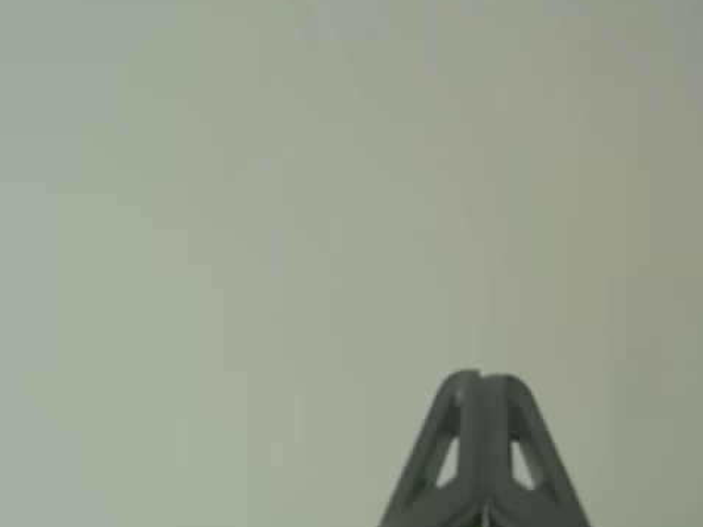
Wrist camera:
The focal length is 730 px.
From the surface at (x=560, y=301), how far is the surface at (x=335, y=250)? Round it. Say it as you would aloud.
twenty-two centimetres
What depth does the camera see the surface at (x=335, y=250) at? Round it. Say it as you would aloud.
sixty-eight centimetres
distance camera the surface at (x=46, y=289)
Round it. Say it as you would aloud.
seventy-one centimetres
